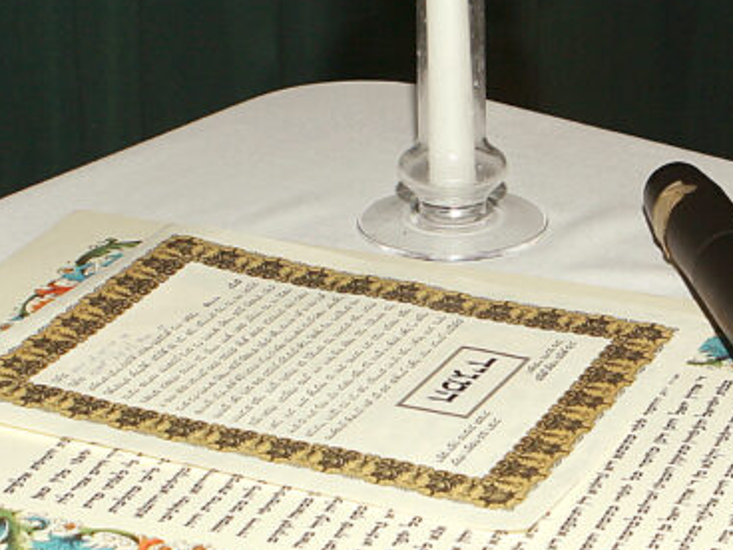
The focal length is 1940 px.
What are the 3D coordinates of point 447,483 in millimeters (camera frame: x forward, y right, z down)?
(773, 32, 82)

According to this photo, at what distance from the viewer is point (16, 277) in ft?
3.22

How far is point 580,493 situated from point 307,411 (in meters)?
0.13

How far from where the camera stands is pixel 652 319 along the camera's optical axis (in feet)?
3.01

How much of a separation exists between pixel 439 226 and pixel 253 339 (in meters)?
0.18

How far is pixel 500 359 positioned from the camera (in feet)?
2.89

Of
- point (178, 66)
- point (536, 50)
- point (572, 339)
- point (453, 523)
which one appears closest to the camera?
point (453, 523)

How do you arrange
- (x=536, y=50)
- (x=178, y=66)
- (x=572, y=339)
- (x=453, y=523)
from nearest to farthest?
(x=453, y=523)
(x=572, y=339)
(x=178, y=66)
(x=536, y=50)

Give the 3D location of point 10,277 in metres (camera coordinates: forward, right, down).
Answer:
(0.98, -0.18, 0.00)

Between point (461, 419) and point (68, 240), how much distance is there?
0.95ft

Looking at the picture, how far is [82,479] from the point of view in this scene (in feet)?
2.61

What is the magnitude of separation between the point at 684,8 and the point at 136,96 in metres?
0.81

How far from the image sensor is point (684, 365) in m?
0.87

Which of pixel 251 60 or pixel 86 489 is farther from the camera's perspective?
pixel 251 60

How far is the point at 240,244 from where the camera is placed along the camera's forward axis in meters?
1.02

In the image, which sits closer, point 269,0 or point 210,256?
point 210,256

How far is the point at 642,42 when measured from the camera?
2.31 m

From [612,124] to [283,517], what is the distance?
63.6 inches

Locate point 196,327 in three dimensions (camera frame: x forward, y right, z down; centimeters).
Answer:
(92, -8, 2)

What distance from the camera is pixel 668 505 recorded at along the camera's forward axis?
2.49 ft

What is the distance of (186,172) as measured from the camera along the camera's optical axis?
1136 mm

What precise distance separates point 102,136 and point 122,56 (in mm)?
76
